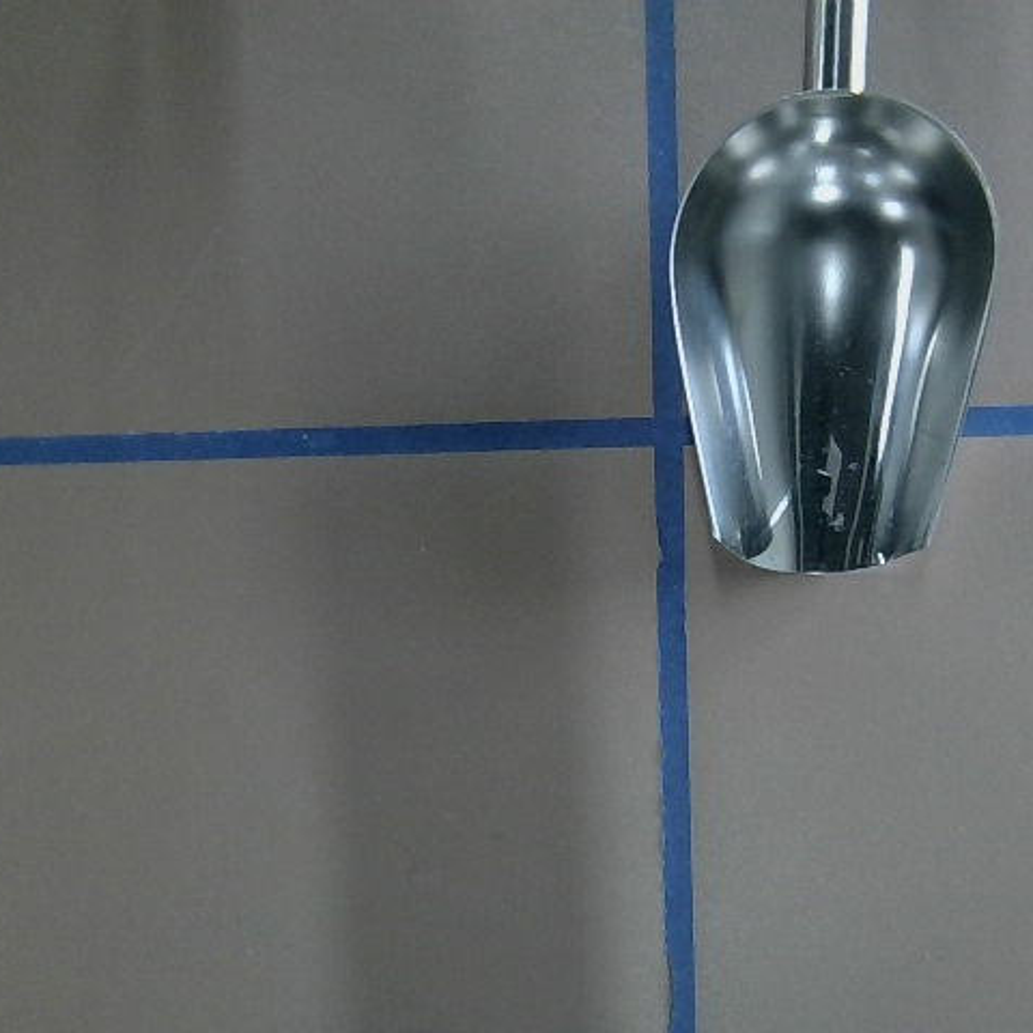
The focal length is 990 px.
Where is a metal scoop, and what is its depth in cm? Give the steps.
Position in the image: (836, 231)
Edges: (672, 286), (988, 286)
Apparent span = 988 - 672 = 316 px
Actual span ≈ 9.6 cm
Distance = focal length × actual span / apparent span = 990 × 9.6 / 316 = 30.1 cm
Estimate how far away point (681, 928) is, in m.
0.34
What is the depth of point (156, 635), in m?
0.35
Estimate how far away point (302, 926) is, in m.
0.35
